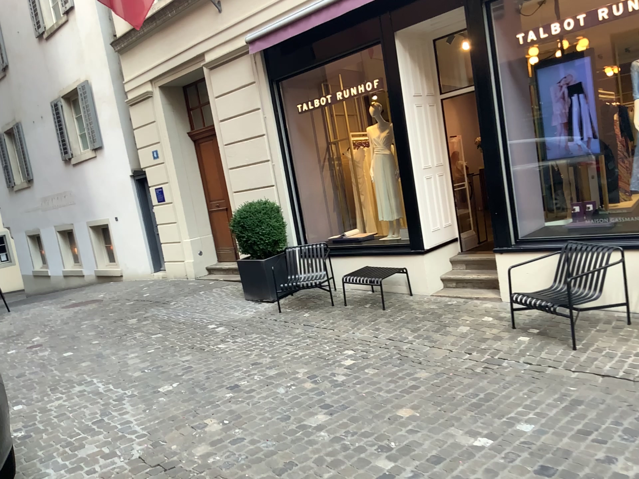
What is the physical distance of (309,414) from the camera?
3693 millimetres

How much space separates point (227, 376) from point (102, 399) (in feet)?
3.40

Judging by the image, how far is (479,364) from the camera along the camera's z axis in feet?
14.2

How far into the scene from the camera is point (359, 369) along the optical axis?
4.50m

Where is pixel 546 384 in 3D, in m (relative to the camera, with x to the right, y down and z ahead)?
(1.68, 1.04, 3.83)

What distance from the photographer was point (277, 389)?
13.9 ft

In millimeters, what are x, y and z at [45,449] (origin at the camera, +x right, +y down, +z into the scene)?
(-1785, 1390, 3516)

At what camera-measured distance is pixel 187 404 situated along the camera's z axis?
13.5 ft

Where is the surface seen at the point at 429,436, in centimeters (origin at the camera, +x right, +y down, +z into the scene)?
(70, 119, 320)

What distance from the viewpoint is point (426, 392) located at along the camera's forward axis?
3.89 metres

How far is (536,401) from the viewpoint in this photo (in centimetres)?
356

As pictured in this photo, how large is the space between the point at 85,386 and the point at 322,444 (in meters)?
2.64

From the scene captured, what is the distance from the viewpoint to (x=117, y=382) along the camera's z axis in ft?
15.9

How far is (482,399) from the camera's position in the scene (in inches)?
144
